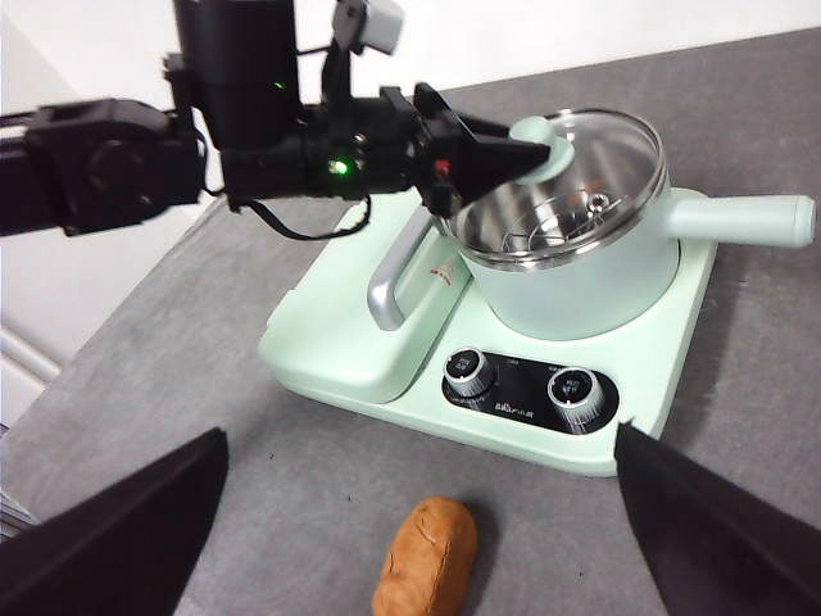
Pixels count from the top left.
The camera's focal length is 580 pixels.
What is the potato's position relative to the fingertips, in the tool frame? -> right: 0.003 m, down: 0.215 m and forward: 0.186 m
